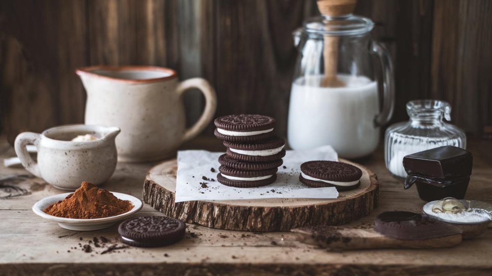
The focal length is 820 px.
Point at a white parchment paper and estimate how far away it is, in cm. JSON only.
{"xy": [218, 191], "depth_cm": 63.7}
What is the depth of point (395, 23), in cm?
83.3
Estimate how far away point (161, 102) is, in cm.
75.4
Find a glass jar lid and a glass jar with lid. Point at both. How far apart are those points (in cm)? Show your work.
Glass jar lid: at (338, 25), depth: about 74.1 cm
Glass jar with lid: at (420, 133), depth: about 70.2 cm
Gap across the image: about 11.8 cm
Depth gap = 74.1 - 70.2 = 3.9 cm
Distance = sqrt(gap across the image^2 + depth gap^2) = sqrt(11.8^2 + 3.9^2) = 12.4 cm
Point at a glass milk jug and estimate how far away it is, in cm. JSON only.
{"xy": [338, 86], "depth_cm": 75.6}
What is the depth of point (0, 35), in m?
0.852
